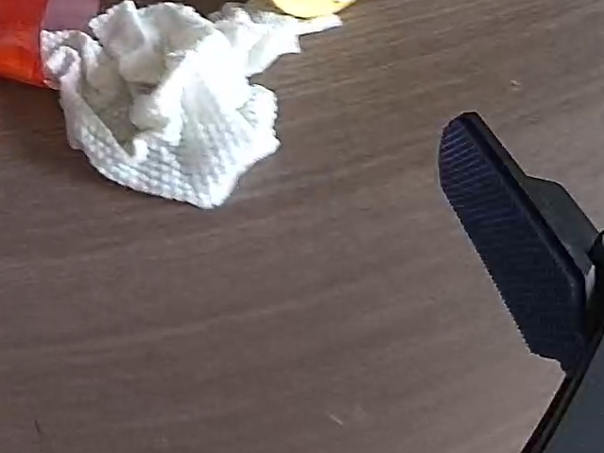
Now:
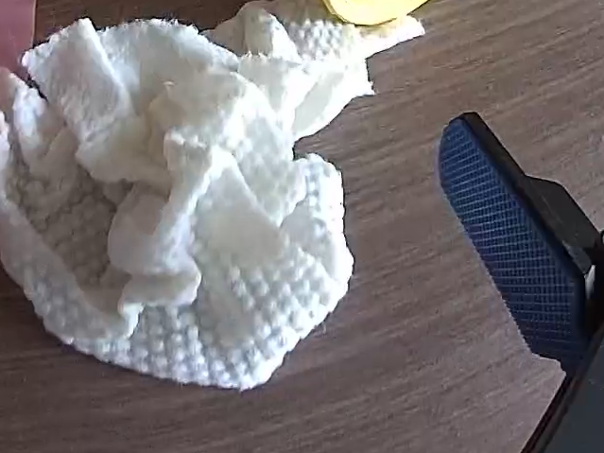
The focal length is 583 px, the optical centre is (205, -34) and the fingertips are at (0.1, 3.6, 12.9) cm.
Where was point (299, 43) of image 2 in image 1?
[252, 19]
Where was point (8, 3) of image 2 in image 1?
out of view
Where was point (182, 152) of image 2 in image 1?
[174, 59]
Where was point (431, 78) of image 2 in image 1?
[342, 49]
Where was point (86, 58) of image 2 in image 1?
[127, 21]
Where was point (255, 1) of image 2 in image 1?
[232, 2]
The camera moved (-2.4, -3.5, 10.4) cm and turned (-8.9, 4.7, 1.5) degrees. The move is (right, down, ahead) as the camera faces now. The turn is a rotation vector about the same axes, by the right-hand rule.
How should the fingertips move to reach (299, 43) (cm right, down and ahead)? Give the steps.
In image 1: (252, 19)
Lens distortion: small
Corrected for the turn = (252, 19) rotated by (8.9, -4.7, -1.5) degrees = (204, -72)
Disparity in y = -72 - 43 = -115 px
Pixels from centre = -72 - (-34) = -38 px
Depth = (focal length × move down - pixels from centre × move ahead) / disparity = (583 × (-3.5) - (-38) × 10.4) / (-115) = (-2040.5 - (-395.2)) / (-115) = -1645.3 / (-115) = 14.3 cm
Right of the camera = (x - centre x) × depth / focal length = (299 - 205) × 14.3 / 583 = 2.3 cm
Down from the camera = (y - centre y) × depth / focal length = (43 - (-34)) × 14.3 / 583 = 1.9 cm
Offset = (right, down, depth) - fingertips = (2.3, 1.9, 14.3) - (0.1, 3.6, 12.9) = (2.2, -1.7, 1.4) cm
Would the fingertips close on that exact spot? no
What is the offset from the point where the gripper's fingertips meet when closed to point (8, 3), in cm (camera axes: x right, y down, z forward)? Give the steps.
In image 1: out of view, so can't triangulate
Estimated depth ≈ 15.4 cm
Right of the camera ≈ -5.4 cm
Down from the camera ≈ 1.0 cm
Offset = (right, down, depth) - fingertips = (-5.4, 1.0, 15.4) - (0.1, 3.6, 12.9) = (-5.5, -2.6, 2.5) cm
Would the fingertips close on that exact spot? no
